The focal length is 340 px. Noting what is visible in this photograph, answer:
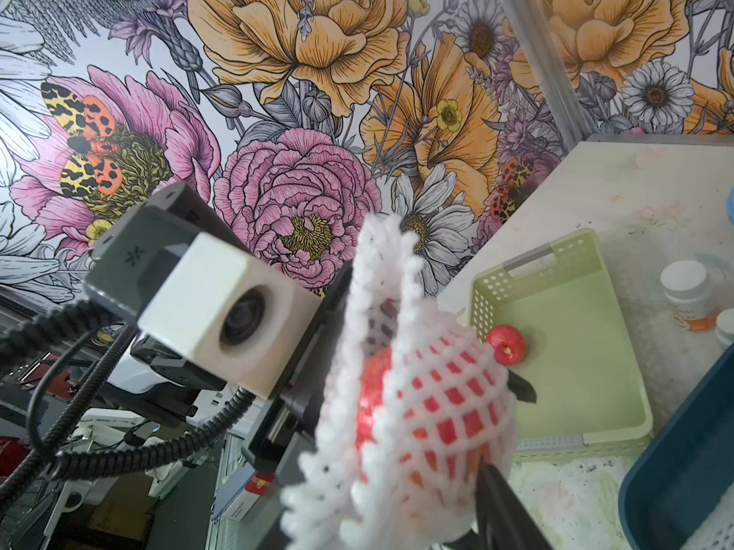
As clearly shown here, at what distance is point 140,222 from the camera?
0.365 feet

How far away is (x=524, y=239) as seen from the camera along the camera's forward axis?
67.5 cm

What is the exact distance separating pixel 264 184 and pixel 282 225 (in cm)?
7.7

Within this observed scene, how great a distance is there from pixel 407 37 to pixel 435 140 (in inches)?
7.00

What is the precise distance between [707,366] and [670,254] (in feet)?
0.549

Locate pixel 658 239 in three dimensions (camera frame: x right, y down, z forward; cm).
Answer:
(44.0, -4.9, 46.4)

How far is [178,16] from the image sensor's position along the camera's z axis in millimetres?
561

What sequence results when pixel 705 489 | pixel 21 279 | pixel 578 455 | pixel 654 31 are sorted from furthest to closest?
pixel 21 279 → pixel 654 31 → pixel 578 455 → pixel 705 489

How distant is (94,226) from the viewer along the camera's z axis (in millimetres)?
621

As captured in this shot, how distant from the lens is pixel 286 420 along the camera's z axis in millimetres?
159

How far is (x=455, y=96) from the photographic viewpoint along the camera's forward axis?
68.7cm

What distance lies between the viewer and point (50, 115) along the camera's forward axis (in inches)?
22.21

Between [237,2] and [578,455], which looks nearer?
[578,455]

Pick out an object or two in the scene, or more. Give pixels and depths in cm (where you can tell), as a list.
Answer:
- white foam net (384, 306)
- bare apple (506, 344): 49.0 cm
- pale green tray (583, 388): 42.1 cm

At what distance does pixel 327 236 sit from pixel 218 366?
614 mm

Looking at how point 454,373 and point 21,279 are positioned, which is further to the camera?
point 21,279

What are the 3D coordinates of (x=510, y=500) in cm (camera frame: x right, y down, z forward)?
(3.3, 4.8, 7.2)

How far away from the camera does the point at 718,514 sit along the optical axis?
0.253 meters
